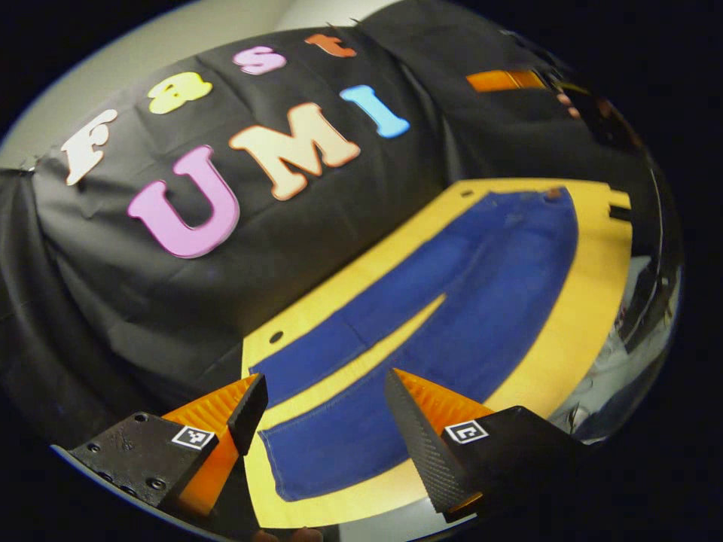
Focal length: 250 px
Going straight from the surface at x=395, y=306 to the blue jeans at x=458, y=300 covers 14.1cm.
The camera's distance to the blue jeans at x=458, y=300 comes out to 42.6cm.
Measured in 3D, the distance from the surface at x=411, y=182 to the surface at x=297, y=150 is 44.7cm.
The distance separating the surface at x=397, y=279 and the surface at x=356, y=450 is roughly 44.5cm.
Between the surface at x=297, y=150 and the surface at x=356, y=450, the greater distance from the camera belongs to the surface at x=297, y=150.
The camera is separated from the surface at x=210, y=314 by 60.6cm.
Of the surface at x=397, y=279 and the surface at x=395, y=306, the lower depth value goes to the surface at x=395, y=306.
